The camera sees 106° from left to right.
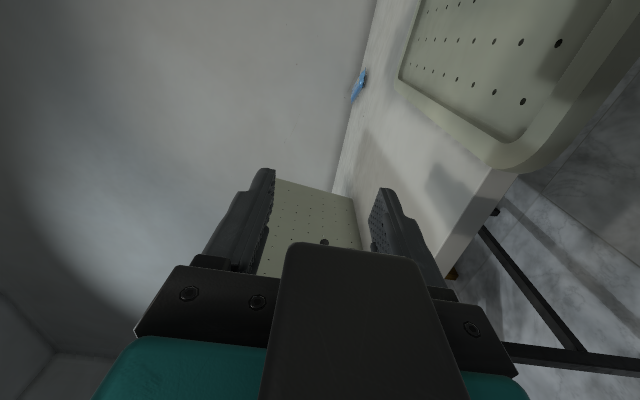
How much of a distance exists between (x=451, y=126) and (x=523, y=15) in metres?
0.074

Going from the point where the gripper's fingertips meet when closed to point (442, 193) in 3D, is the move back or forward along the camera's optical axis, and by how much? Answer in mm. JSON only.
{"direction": "forward", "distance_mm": 56}

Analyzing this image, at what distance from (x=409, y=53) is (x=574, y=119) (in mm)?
290

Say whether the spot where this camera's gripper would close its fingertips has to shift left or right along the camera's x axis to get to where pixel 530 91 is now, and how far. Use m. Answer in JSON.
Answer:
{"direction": "right", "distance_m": 0.115}

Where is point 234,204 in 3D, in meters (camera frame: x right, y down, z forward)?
(-0.040, 0.002, 0.112)

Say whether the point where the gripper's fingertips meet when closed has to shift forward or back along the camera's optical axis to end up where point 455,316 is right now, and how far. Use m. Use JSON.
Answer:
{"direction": "back", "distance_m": 0.086}

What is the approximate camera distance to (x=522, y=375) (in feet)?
2.675

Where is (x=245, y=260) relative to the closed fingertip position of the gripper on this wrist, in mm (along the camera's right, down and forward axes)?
(-30, 24, -69)

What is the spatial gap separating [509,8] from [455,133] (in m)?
0.083

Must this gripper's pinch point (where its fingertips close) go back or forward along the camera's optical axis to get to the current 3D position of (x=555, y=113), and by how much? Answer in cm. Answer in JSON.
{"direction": "back", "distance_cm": 4.6}

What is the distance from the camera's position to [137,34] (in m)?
0.764

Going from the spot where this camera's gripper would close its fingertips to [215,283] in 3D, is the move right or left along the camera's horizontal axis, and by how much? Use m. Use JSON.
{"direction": "left", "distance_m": 0.032}

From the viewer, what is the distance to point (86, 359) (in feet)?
6.673

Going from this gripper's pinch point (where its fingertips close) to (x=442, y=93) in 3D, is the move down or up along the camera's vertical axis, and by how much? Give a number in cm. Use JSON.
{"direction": "up", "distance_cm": 10.0}

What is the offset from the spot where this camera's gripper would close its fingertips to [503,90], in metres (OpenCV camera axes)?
(0.115, -0.068, -0.002)

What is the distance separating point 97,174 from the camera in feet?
3.462

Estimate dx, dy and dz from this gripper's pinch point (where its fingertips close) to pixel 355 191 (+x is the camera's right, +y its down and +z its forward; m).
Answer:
(0.081, -0.018, 0.418)

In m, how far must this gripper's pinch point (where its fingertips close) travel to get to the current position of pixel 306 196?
0.380

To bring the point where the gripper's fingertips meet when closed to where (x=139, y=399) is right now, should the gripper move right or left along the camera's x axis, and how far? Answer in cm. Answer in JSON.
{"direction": "left", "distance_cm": 3.6}

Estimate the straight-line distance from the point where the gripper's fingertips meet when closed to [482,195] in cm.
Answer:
11.5
